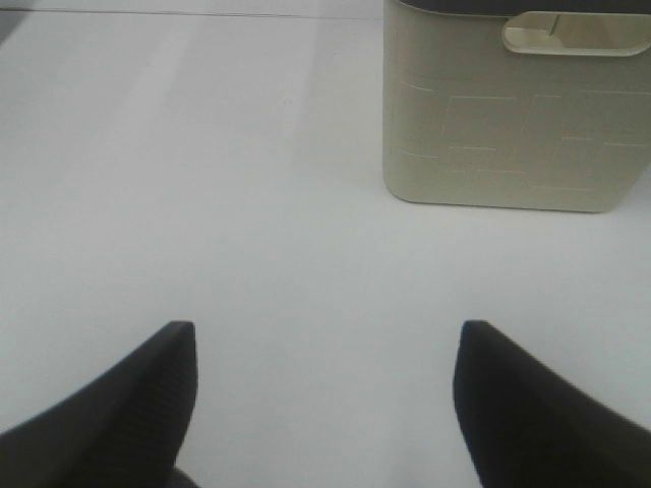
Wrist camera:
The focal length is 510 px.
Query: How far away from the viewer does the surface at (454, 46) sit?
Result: around 32.5 centimeters
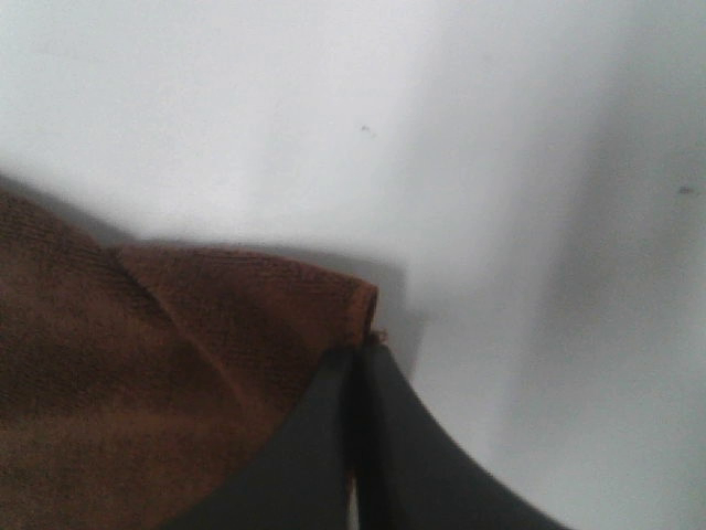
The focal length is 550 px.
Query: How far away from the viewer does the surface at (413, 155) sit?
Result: around 14.6 centimeters
